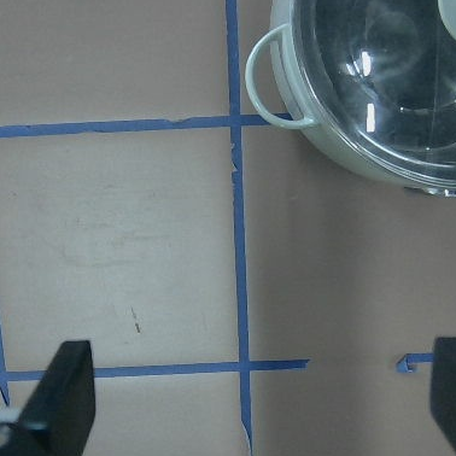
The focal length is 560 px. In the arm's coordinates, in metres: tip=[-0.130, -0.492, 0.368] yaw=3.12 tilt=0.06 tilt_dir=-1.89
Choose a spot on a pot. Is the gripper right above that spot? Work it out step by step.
Pot: at (432, 54)
Spot straight below the gripper: (235, 201)
Offset right in the image ≈ 0.161 m
Offset up in the image ≈ 0.124 m
Image right, in the arm's axes = (cos(yaw), sin(yaw)) = (cos(3.12), sin(3.12)) = (-1.000, 0.022)
Image up, in the arm's axes = (-sin(yaw), cos(yaw)) = (-0.022, -1.000)
Move = offset right * image right + offset up * image up = 0.161 * (-1.000, 0.022) + 0.124 * (-0.022, -1.000) = (-0.164, -0.120) m
Target = tip + move = (-0.130, -0.492) + (-0.164, -0.120) = (-0.294, -0.612) m
Length of the move = sqrt((-0.164)^2 + (-0.120)^2) = 0.203 m
Lined up (within 0.02 m)? 0.203 >= 0.02, so no
